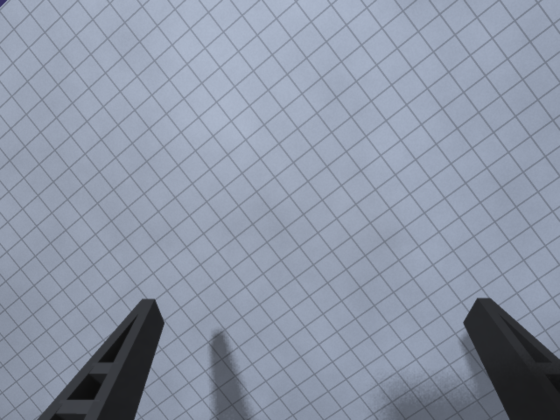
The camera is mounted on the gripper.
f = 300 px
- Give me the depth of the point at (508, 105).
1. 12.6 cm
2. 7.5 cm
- 1
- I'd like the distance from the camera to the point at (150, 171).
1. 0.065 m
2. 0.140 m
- 2
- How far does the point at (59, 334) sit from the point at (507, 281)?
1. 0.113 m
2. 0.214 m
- 2
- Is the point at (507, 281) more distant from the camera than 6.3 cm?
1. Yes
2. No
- 1
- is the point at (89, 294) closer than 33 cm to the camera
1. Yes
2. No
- 1
